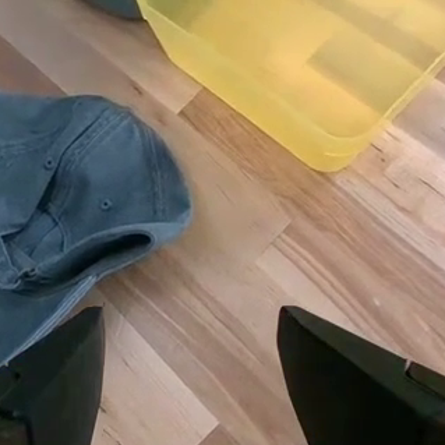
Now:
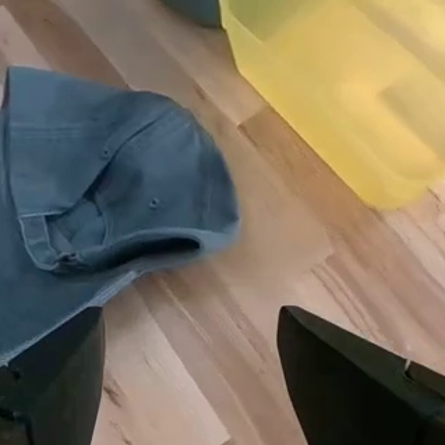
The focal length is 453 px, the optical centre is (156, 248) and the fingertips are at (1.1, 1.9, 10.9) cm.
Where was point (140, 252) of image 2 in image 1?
[99, 255]
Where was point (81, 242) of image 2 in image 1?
[40, 255]
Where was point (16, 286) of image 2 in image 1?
out of view
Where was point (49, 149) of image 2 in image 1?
out of view
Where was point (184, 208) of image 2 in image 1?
[136, 204]
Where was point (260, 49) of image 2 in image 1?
[185, 37]
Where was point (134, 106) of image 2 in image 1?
[71, 112]
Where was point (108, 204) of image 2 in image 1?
[62, 213]
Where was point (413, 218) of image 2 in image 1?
[361, 174]
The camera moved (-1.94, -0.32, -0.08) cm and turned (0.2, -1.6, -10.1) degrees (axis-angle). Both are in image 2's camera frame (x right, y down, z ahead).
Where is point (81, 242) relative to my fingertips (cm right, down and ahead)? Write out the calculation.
Same point in image 1: (40, 255)
Lens distortion: small
Corrected for the turn = (40, 255) rotated by (-0.2, 1.6, 10.1) degrees = (54, 237)
Disparity in x = 54 - 81 = -27 px
Pixels from centre = 54 - 156 = -102 px
Depth = (focal length * move right - pixels from centre * move ahead) / disparity = (453 * (-1.94) - (-102) * (-0.08)) / (-27) = (-878.82 - 8.16) / (-27) = -886.98 / (-27) = 32.9 cm
Right of the camera = (x - centre x) * depth / focal length = (81 - 156) * 32.9 / 453 = -5.4 cm
Down from the camera = (y - centre y) * depth / focal length = (242 - 248) * 32.9 / 453 = -0.4 cm
Offset = (right, down, depth) - fingertips = (-5.4, -0.4, 32.9) - (1.1, 1.9, 10.9) = (-6.5, -2.3, 22.0) cm
Would the fingertips close on that exact spot? no
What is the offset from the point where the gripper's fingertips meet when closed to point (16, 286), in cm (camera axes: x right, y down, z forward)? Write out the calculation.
Same point in image 1: out of view, so can't triangulate
Depth by eye: about 32.8 cm
Right of the camera = (x - centre x) * depth / focal length = (16 - 156) * 32.8 / 453 = -10.1 cm
Down from the camera = (y - centre y) * depth / focal length = (286 - 248) * 32.8 / 453 = 2.8 cm
Offset = (right, down, depth) - fingertips = (-10.1, 2.8, 32.8) - (1.1, 1.9, 10.9) = (-11.2, 0.9, 21.9) cm
Would the fingertips close on that exact spot? no
